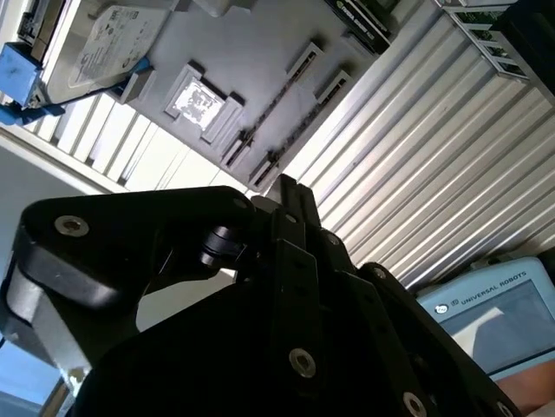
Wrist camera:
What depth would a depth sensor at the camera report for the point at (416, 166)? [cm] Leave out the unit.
37.6

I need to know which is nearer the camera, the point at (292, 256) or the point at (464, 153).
point at (292, 256)

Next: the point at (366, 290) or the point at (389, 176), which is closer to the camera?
point at (366, 290)

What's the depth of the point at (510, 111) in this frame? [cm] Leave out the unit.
34.4

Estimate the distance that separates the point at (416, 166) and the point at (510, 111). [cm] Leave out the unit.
10.3

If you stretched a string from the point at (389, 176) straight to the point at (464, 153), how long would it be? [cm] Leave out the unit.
8.1

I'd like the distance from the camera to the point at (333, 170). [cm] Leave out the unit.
38.0

